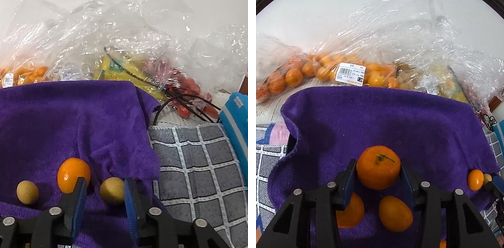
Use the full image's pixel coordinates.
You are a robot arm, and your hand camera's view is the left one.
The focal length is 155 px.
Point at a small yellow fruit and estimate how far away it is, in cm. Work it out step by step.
Pixel: (111, 190)
Edge pixels: (111, 177), (111, 204)
Apparent size = 204 - 177 = 27 px
Real size: about 2.4 cm
Depth = focal length * real size / apparent size = 155 * 2.4 / 27 = 13.8 cm
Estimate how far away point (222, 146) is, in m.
0.173
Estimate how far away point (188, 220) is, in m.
0.128
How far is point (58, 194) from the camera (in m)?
0.148
